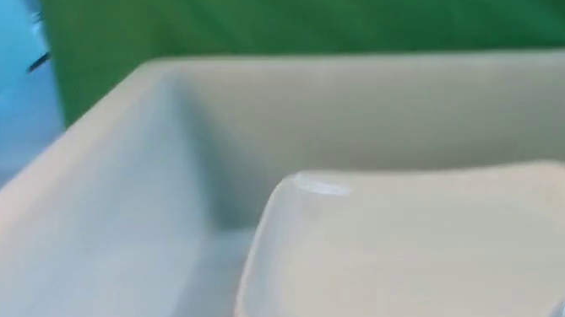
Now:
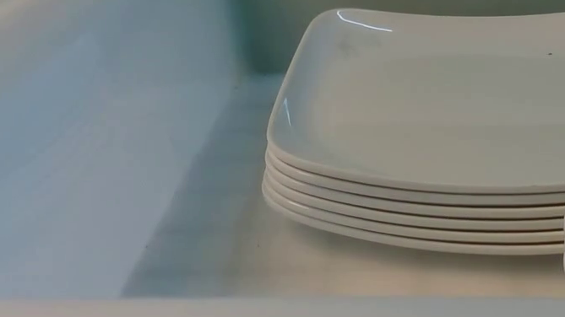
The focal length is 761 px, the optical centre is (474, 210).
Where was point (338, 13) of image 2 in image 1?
[301, 177]
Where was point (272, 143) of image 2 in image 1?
[243, 315]
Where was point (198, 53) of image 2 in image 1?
[171, 222]
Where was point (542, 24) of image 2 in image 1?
[491, 176]
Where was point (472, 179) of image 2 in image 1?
out of view
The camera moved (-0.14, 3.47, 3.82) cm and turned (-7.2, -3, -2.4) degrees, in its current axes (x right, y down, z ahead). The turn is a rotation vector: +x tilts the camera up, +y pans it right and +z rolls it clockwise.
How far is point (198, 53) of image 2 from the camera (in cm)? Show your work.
Match in image 1: (171, 222)
Lens distortion: small
With the camera's turn undone = (171, 222) rotated by (7.2, 3, 2.4) degrees = (216, 115)
Disparity in y = 115 - 53 = 62 px
Pixels from centre = 115 - 210 = -95 px
Depth = (focal length * move down - pixels from centre * move ahead) / disparity = (761 * 3.47 - (-95) * 3.82) / 62 = (2640.67 - (-362.9)) / 62 = 3003.57 / 62 = 48.4 cm
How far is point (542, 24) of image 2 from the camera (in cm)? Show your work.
Match in image 1: (491, 176)
Lens distortion: small
With the camera's turn undone = (491, 176) rotated by (7.2, 3, 2.4) degrees = (535, 81)
Disparity in y = 81 - 24 = 57 px
Pixels from centre = 81 - 210 = -129 px
Depth = (focal length * move down - pixels from centre * move ahead) / disparity = (761 * 3.47 - (-129) * 3.82) / 57 = (2640.67 - (-492.78)) / 57 = 3133.45 / 57 = 55.0 cm
